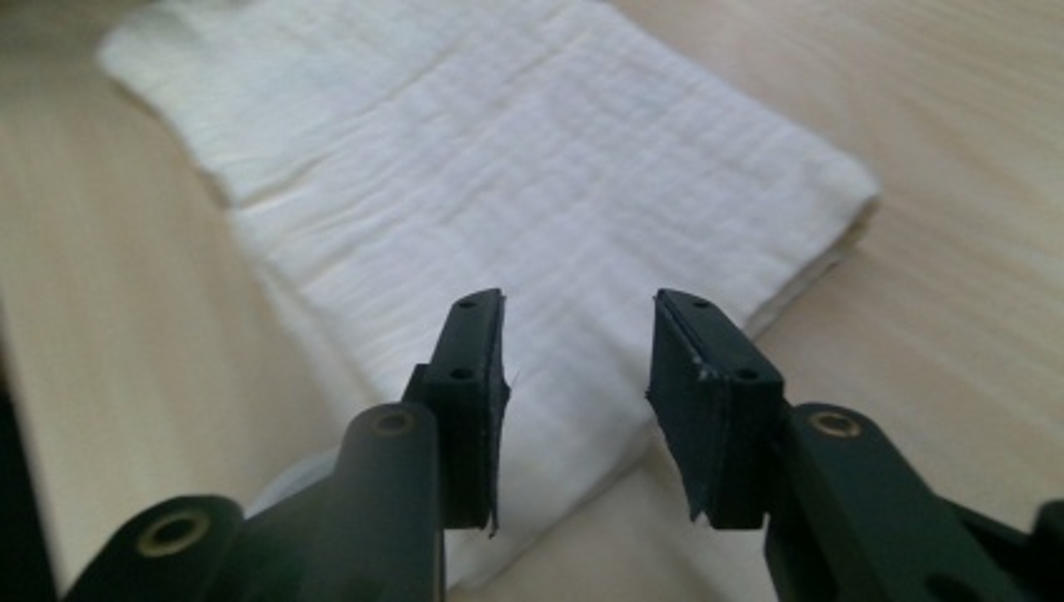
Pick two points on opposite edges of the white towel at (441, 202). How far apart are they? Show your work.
True size ≈ 15.6 cm
Edges: (282, 315), (661, 48)
Size in pixels = √((661 - 282)² + (315 - 48)²) = 464 px
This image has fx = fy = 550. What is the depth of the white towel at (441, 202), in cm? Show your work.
Distance = focal length · true size / size in pixels = 550 · 15.6 / 464 = 18.5 cm
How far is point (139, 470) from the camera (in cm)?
14.3
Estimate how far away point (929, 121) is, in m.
0.160
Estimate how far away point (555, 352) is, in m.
0.141
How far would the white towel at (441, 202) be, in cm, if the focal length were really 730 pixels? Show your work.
Distance = focal length · true size / size in pixels = 730 · 15.6 / 464 = 24.5 cm
